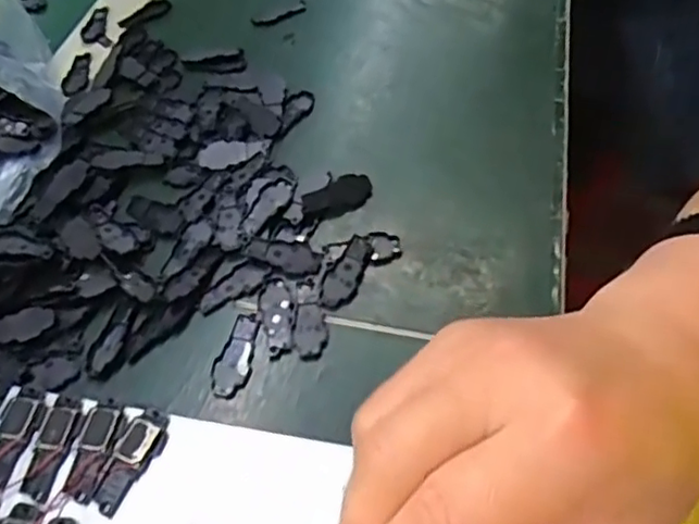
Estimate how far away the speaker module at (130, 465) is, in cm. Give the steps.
Edges: (160, 414), (97, 509)
Physical size ≈ 4.4 cm
Size in pixels = √((160 - 97)² + (509 - 414)²) = 114 px
Focal length ≈ 660 px
Depth = focal length · physical size / size in pixels = 660 · 4.4 / 114 = 25.5 cm
